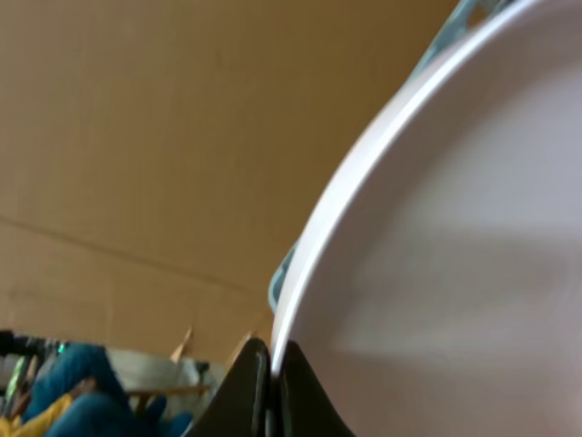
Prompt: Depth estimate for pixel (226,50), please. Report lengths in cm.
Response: 42.0 cm.

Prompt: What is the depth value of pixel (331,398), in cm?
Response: 12.2 cm.

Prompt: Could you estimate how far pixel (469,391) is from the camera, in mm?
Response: 151 mm.

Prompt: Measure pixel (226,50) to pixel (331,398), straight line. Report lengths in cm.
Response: 38.9 cm.

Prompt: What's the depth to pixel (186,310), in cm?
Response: 56.0 cm.

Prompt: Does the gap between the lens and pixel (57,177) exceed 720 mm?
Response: No.

